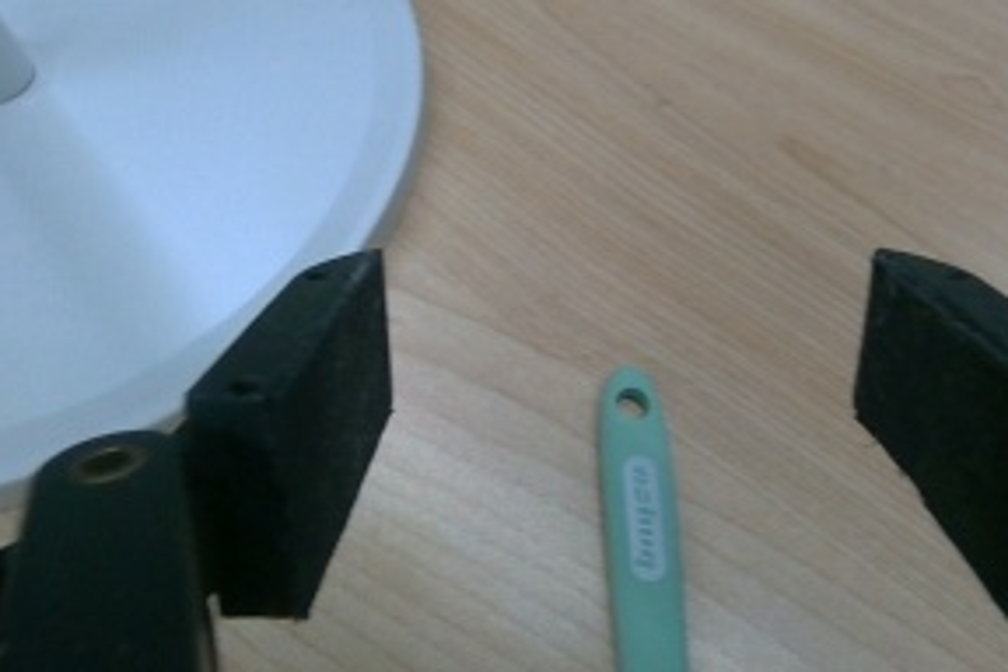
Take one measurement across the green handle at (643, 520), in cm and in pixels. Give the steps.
Actual span ~ 1.5 cm
Endpoints: (603, 524), (676, 517)
Span in the image = sqrt((676 - 603)**2 + (524 - 517)**2) = 73 px
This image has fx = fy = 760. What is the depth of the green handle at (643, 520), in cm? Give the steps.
Depth = focal length * actual span / span in the image = 760 * 1.5 / 73 = 15.6 cm
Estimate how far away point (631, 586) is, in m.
0.150
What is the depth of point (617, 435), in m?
0.165
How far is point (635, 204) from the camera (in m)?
0.200
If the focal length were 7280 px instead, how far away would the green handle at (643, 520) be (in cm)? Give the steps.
Depth = focal length * actual span / span in the image = 7280 * 1.5 / 73 = 149.6 cm
